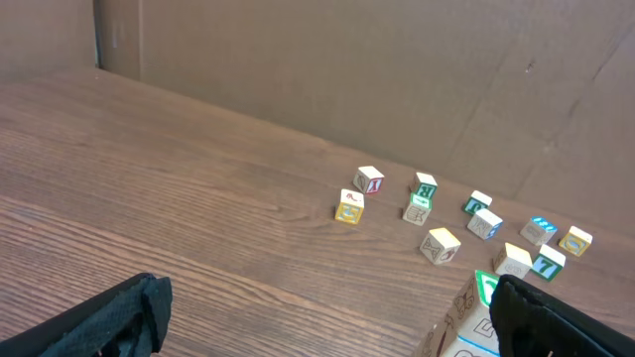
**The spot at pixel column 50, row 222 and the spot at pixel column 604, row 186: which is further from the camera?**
spot at pixel column 604, row 186

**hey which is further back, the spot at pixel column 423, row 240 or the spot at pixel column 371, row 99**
spot at pixel column 371, row 99

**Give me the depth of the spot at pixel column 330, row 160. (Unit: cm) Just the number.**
55.8

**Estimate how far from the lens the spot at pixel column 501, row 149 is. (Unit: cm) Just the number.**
57.8

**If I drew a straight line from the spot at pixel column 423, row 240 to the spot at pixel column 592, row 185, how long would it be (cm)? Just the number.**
39.7

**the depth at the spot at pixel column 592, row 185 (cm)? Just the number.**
57.8

